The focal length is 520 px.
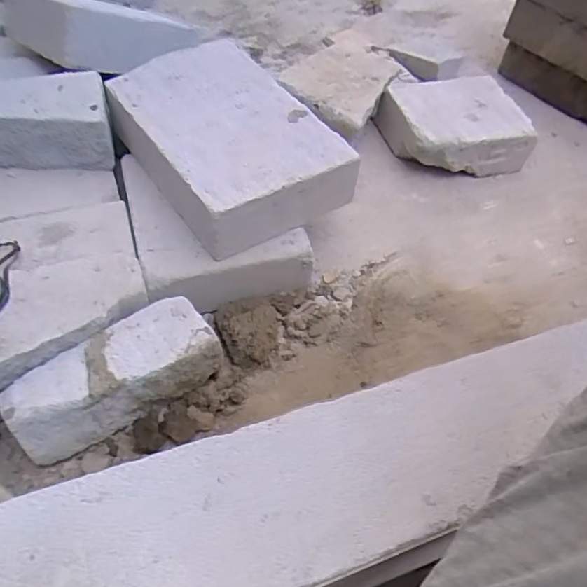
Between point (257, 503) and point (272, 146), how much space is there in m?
0.419

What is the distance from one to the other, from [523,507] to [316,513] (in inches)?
4.51

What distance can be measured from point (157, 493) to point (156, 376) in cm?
19.7

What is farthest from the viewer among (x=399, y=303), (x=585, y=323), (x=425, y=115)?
(x=425, y=115)

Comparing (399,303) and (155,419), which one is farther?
(399,303)

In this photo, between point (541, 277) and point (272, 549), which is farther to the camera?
point (541, 277)

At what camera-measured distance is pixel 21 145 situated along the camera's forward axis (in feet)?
2.115

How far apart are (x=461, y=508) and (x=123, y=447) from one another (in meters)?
0.345

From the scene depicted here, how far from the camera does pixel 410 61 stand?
98.9cm

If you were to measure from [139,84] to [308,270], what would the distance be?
1.057ft

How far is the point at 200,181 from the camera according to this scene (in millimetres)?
551

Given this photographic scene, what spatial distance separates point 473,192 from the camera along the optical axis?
2.682 feet

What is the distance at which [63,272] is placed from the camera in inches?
21.09

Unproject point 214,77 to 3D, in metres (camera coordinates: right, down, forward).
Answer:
(-0.103, -0.283, 0.680)

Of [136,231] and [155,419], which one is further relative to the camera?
[136,231]

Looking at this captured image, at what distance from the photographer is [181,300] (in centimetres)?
54.2

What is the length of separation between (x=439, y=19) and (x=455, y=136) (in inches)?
22.64

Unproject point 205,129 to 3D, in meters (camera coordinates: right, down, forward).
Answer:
(-0.103, -0.192, 0.605)

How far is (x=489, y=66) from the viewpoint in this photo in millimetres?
1098

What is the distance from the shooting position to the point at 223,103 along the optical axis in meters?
0.647

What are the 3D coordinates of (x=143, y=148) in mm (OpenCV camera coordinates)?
(-186, -179, 641)

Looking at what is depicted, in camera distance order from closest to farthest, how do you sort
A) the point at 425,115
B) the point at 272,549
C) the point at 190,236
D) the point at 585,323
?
1. the point at 272,549
2. the point at 585,323
3. the point at 190,236
4. the point at 425,115

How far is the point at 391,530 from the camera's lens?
0.983 feet
